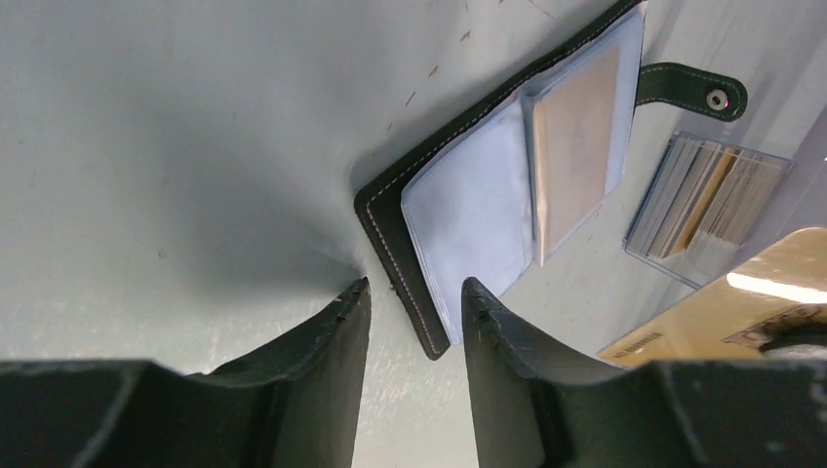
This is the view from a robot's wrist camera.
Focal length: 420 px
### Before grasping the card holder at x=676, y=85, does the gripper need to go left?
No.

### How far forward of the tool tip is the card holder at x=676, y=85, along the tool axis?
Roughly 10.1 cm ahead of the tips.

